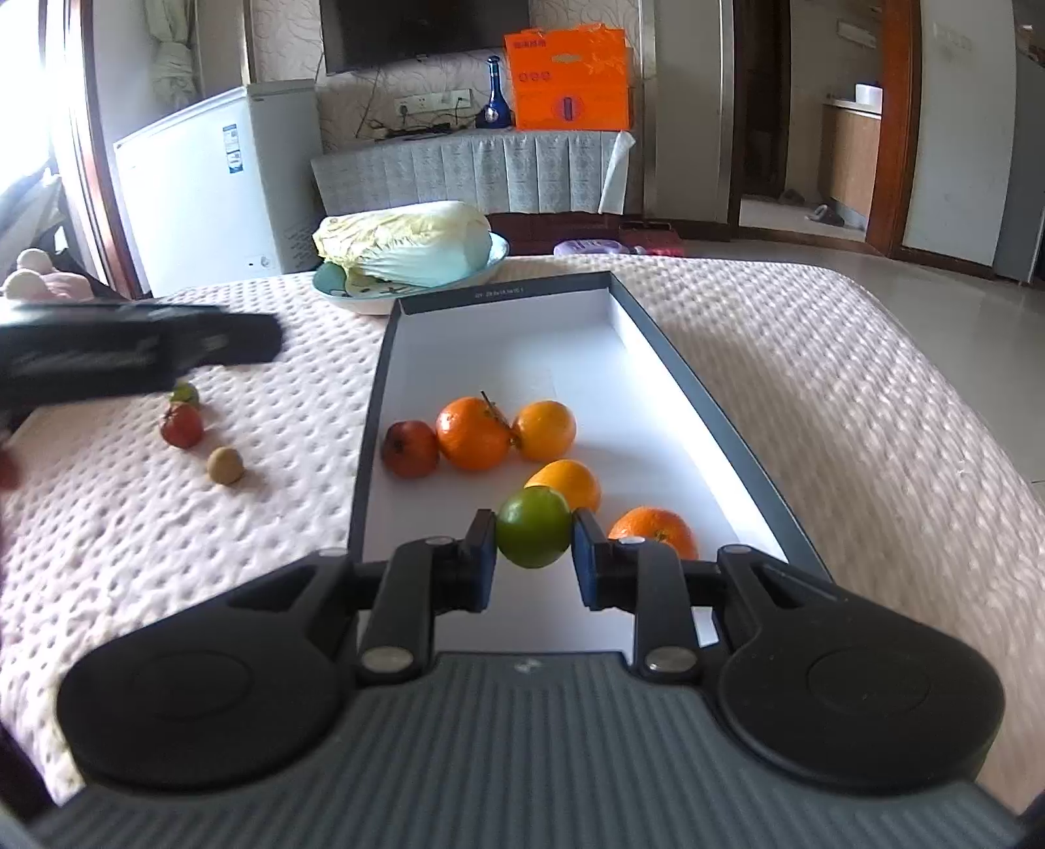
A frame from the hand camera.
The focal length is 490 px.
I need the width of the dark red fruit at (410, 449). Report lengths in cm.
3.0 centimeters
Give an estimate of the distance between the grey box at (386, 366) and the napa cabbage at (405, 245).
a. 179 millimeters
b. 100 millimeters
a
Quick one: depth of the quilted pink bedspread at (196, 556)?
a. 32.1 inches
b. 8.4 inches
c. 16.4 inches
b
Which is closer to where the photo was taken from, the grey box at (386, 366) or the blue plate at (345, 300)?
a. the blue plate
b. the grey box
b
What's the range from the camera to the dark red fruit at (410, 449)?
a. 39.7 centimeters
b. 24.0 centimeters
b
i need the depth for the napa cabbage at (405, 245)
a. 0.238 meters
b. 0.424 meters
b
